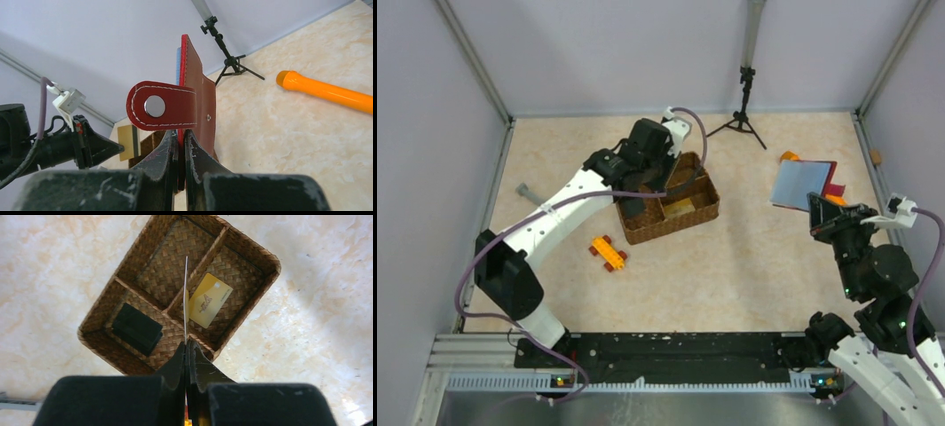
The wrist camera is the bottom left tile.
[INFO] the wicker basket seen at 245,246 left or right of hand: right
